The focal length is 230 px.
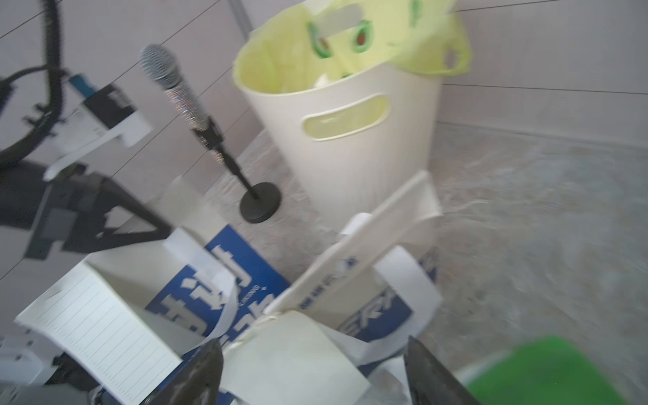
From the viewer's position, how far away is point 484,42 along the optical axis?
0.433 metres

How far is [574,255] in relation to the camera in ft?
1.142

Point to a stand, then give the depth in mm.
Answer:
[260,203], 590 mm

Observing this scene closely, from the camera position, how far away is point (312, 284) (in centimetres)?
16.1

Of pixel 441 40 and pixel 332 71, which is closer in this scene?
pixel 441 40

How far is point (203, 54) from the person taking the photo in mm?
643

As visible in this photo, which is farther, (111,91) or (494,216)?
(494,216)

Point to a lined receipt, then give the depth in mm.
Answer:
(96, 331), 230 mm

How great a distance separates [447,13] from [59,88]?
341mm

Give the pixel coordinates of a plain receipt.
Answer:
(292, 356)

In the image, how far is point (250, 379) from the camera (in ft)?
0.491

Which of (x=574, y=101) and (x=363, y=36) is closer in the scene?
(x=363, y=36)

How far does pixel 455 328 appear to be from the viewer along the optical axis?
33.6 cm

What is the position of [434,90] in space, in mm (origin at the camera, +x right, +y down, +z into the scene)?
(126, -119, 282)

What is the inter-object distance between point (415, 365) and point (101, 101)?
0.948 feet

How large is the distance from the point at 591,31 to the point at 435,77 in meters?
0.296

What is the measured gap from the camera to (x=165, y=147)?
2.097ft

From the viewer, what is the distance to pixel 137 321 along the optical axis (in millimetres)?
236

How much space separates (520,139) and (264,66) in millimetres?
498

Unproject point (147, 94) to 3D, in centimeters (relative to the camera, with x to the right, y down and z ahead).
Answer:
(-44.0, -25.0, 57.6)
